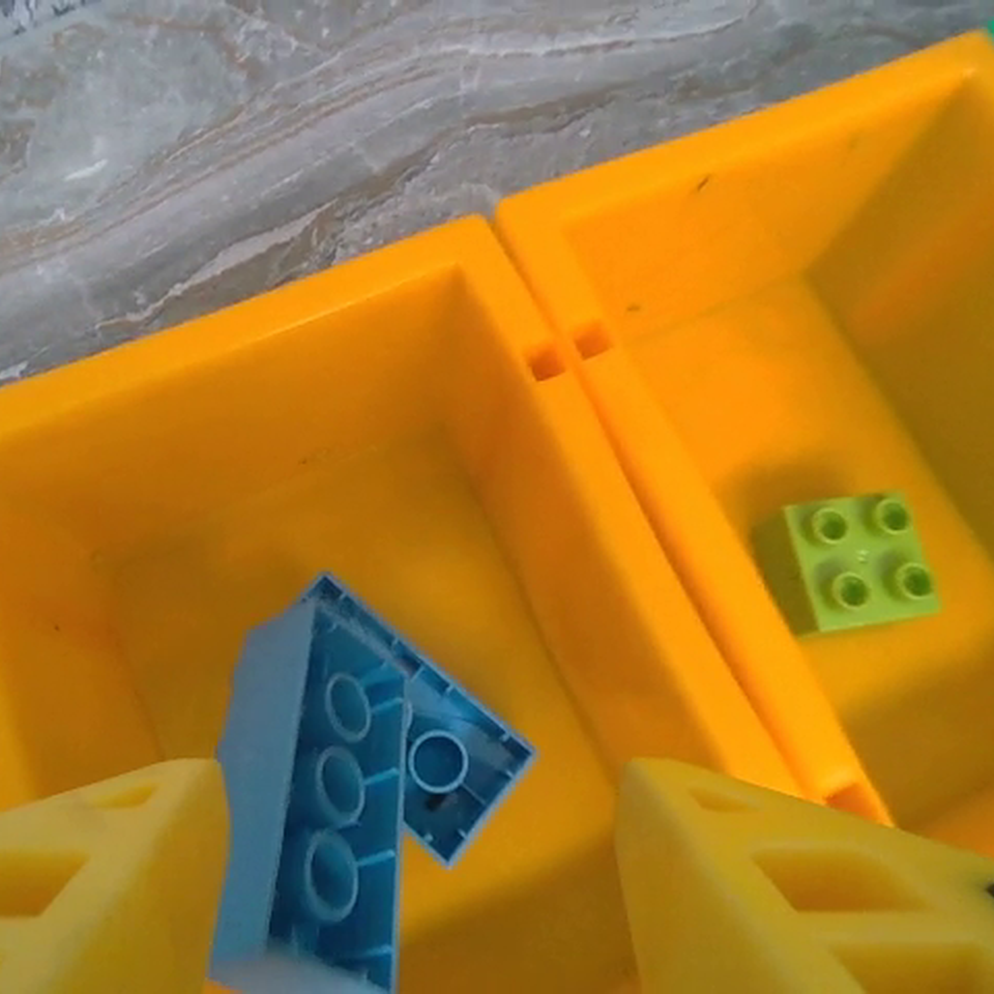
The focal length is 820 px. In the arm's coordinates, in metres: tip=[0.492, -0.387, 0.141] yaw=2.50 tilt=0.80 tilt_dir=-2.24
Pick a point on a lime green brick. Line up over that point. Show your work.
Lime green brick: at (843, 564)
Spot straight below the gripper: (412, 801)
Error right in the image ≈ 0.105 m
Error up in the image ≈ 0.053 m
Image right, in the arm's axes = (cos(yaw), sin(yaw)) = (cos(2.50), sin(2.50)) = (-0.801, 0.598)
Image up, in the arm's axes = (-sin(yaw), cos(yaw)) = (-0.598, -0.801)
Move = error right × image right + error up × image up = 0.105 × (-0.801, 0.598) + 0.053 × (-0.598, -0.801) = (-0.116, 0.020) m
Goal = tip + move = (0.492, -0.387) + (-0.116, 0.020) = (0.376, -0.367) m
Distance to move = √((-0.116)² + 0.020²) = 0.118 m
Lined up before the move (within 0.02 m)? 0.118 ≥ 0.02, so no
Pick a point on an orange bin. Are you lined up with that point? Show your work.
Orange bin: at (802, 299)
Spot straight below the gripper: (412, 801)
Error right in the image ≈ 0.116 m
Error up in the image ≈ 0.138 m
Image right, in the arm's axes = (cos(yaw), sin(yaw)) = (cos(2.50), sin(2.50)) = (-0.801, 0.598)
Image up, in the arm's axes = (-sin(yaw), cos(yaw)) = (-0.598, -0.801)
Move = error right × image right + error up × image up = 0.116 × (-0.801, 0.598) + 0.138 × (-0.598, -0.801) = (-0.175, -0.041) m
Goal = tip + move = (0.492, -0.387) + (-0.175, -0.041) = (0.317, -0.428) m
Distance to move = √((-0.175)² + (-0.041)²) = 0.180 m
Lined up (within 0.02 m)? 0.180 ≥ 0.02, so no
